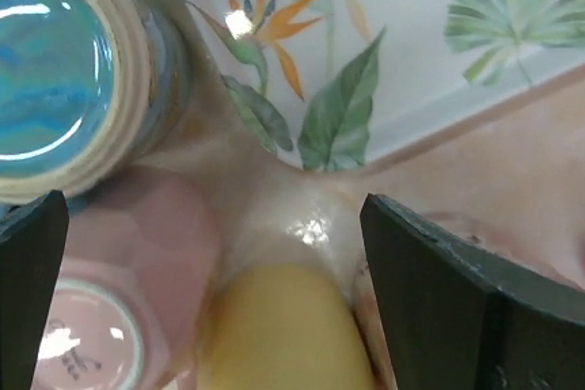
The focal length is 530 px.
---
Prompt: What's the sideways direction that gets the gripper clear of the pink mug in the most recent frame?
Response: Right.

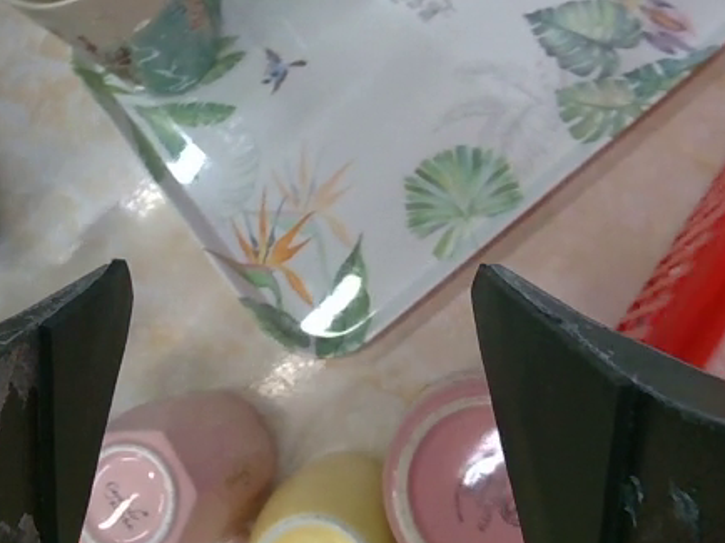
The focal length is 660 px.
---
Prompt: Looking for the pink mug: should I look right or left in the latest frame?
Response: Left.

